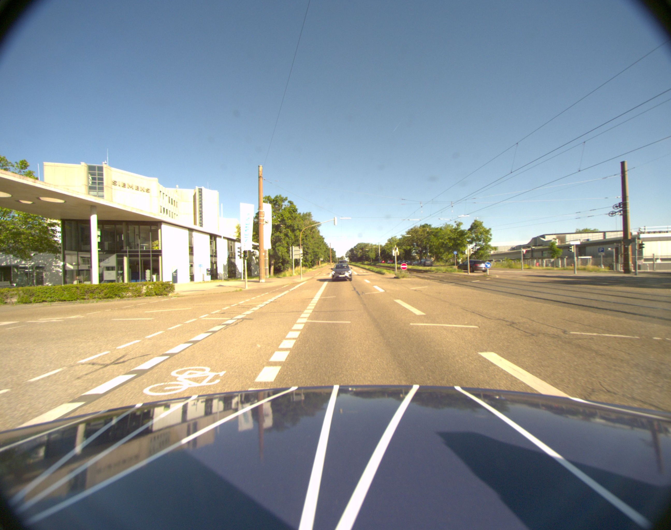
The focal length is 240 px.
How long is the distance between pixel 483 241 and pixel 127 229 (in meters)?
58.8

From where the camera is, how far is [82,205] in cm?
2099

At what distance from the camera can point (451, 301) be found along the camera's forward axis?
32.9 feet

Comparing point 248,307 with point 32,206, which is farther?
point 32,206

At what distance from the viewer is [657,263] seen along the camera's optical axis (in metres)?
37.2

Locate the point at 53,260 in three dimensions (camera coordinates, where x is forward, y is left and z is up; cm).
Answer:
(3417, 4102, 98)

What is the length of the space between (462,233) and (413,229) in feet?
83.8

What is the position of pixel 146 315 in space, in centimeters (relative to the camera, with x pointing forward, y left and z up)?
(896, 725, -183)

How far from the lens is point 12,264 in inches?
1300

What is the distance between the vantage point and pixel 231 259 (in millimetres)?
46058

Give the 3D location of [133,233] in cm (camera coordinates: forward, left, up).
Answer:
(2934, 2530, 431)

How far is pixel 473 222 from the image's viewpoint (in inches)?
2056

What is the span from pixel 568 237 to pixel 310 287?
7992 cm

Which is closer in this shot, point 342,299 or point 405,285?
point 342,299

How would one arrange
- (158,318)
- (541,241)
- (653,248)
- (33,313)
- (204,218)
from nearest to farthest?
(158,318) < (33,313) < (653,248) < (541,241) < (204,218)

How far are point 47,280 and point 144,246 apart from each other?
1713 centimetres

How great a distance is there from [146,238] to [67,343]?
32549 millimetres

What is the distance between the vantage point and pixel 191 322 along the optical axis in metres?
7.58

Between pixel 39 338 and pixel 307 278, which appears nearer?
pixel 39 338

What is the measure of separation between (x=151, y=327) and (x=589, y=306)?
14.5 m

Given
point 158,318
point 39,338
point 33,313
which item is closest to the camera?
point 39,338

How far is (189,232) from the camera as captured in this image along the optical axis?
33837 mm

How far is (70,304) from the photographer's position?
41.7 feet
